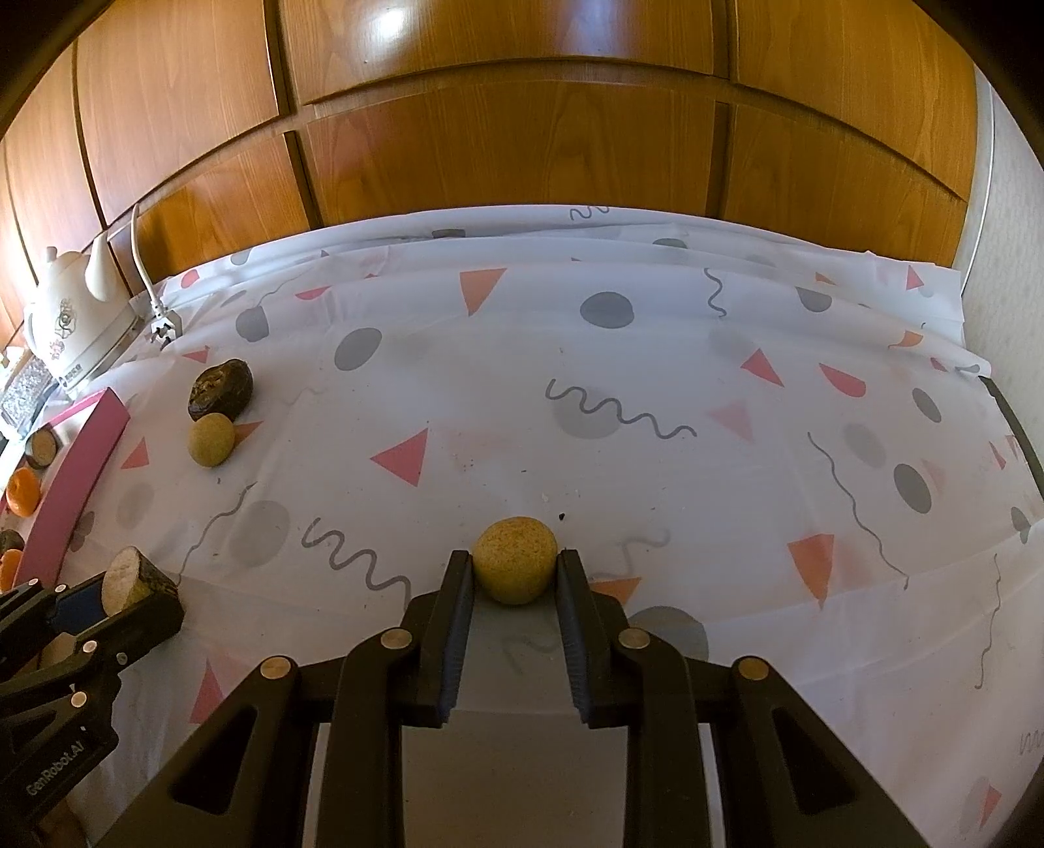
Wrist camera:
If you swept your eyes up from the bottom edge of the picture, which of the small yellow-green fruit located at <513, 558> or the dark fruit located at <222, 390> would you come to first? the small yellow-green fruit
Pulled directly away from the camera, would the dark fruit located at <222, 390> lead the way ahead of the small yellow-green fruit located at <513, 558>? yes
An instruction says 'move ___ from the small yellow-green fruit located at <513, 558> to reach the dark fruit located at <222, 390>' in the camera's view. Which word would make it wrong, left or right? right
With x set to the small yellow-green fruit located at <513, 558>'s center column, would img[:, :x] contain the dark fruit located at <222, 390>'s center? yes
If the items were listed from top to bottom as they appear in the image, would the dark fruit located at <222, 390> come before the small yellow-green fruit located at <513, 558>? yes
